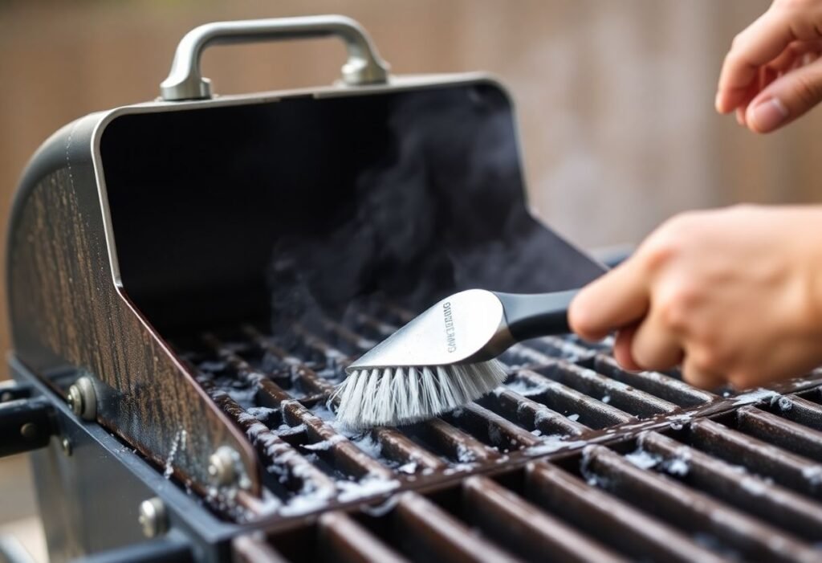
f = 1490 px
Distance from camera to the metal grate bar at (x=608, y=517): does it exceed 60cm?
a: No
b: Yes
b: Yes
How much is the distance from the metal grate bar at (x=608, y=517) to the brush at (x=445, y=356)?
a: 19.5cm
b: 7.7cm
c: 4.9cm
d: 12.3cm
a: 19.5cm
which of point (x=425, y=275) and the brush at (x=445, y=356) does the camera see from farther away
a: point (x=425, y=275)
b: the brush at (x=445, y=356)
a: point (x=425, y=275)
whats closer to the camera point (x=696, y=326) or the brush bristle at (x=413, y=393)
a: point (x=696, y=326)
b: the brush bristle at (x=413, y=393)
a: point (x=696, y=326)
